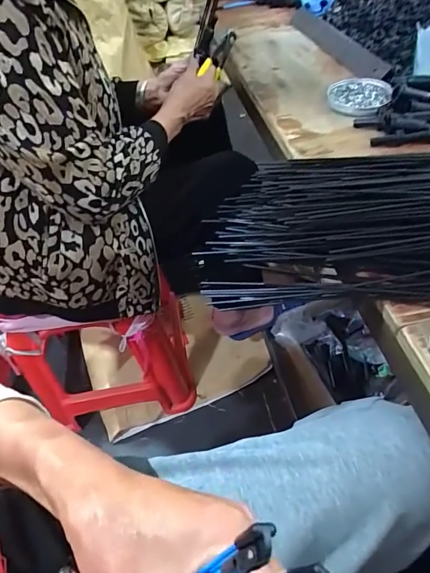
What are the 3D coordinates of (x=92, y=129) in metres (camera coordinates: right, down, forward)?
(-0.162, -0.207, 0.520)

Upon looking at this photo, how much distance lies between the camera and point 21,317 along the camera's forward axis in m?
0.732

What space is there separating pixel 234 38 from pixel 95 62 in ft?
0.913

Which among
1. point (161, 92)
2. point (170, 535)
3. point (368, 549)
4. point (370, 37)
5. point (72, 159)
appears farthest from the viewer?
point (161, 92)

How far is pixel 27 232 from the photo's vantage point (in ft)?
1.879

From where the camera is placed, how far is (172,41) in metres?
1.924

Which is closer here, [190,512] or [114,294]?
[190,512]

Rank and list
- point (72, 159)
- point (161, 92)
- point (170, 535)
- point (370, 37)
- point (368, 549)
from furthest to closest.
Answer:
point (161, 92) > point (370, 37) > point (72, 159) > point (368, 549) > point (170, 535)

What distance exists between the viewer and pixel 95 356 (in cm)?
118.3

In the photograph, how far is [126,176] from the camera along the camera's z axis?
0.561 metres

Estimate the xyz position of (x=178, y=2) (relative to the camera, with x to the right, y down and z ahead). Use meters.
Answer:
(-0.168, -1.305, 1.816)

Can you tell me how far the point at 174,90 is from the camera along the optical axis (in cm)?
62.0

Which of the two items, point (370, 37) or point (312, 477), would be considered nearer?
point (312, 477)

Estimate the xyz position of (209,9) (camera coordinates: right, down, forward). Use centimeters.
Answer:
(-1.0, -49.6, 70.6)

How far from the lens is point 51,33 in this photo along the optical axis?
1.492 ft

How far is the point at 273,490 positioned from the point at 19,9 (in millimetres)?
534

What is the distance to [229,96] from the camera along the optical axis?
5.879 ft

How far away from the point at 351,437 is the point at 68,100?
1.588ft

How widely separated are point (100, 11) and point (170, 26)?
1.220 feet

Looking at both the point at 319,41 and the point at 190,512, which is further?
the point at 319,41

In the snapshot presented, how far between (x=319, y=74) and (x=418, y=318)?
475mm

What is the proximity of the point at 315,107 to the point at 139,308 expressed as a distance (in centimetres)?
44.7

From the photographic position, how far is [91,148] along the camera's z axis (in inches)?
20.15
